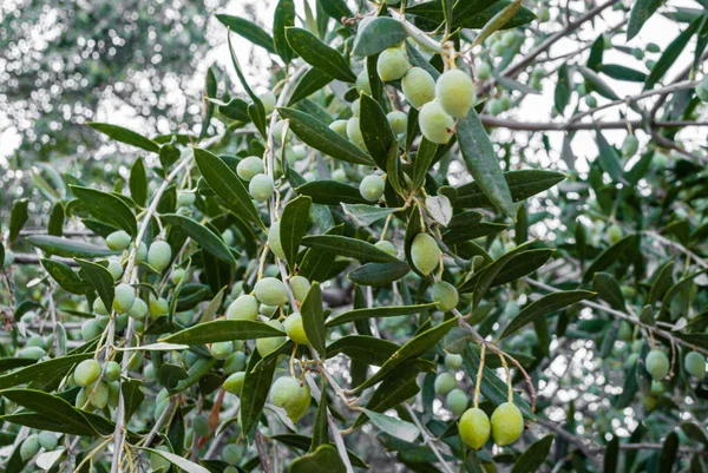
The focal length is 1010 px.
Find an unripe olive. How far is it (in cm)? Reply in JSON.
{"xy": [454, 93], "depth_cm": 44.5}
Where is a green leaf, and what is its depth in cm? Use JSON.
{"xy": [223, 332], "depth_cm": 50.2}
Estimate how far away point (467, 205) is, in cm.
57.9
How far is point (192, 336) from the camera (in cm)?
50.0
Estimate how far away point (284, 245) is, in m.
0.54
